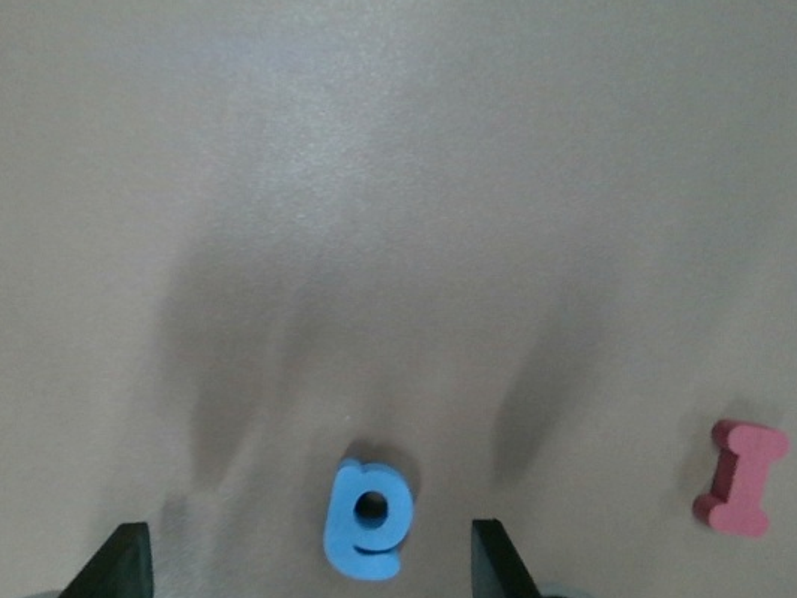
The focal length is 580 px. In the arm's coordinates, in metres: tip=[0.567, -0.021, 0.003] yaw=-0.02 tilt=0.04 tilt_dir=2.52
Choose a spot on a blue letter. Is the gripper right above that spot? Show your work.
Blue letter: at (365, 519)
Spot straight below the gripper: (314, 522)
Error right in the image ≈ 0.015 m
Error up in the image ≈ 0.001 m
Image right, in the arm's axes = (cos(yaw), sin(yaw)) = (cos(-0.02), sin(-0.02)) = (1.000, -0.020)
Image up, in the arm's axes = (-sin(yaw), cos(yaw)) = (0.020, 1.000)
Move = error right × image right + error up × image up = 0.015 × (1.000, -0.020) + 0.001 × (0.020, 1.000) = (0.015, 0.001) m
New position = tip + move = (0.567, -0.021) + (0.015, 0.001) = (0.582, -0.020) m
Length of the move = √(0.015² + 0.001²) = 0.015 m
Lined up (within 0.02 m)? 0.015 < 0.02, so yes
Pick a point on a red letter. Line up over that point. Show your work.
Red letter: at (739, 477)
Spot straight below the gripper: (314, 522)
Error right in the image ≈ 0.121 m
Error up in the image ≈ 0.014 m
Image right, in the arm's axes = (cos(yaw), sin(yaw)) = (cos(-0.02), sin(-0.02)) = (1.000, -0.020)
Image up, in the arm's axes = (-sin(yaw), cos(yaw)) = (0.020, 1.000)
Move = error right × image right + error up × image up = 0.121 × (1.000, -0.020) + 0.014 × (0.020, 1.000) = (0.121, 0.012) m
New position = tip + move = (0.567, -0.021) + (0.121, 0.012) = (0.688, -0.009) m
Length of the move = √(0.121² + 0.012²) = 0.122 m
Lined up before moving (within 0.02 m)? 0.122 ≥ 0.02, so no
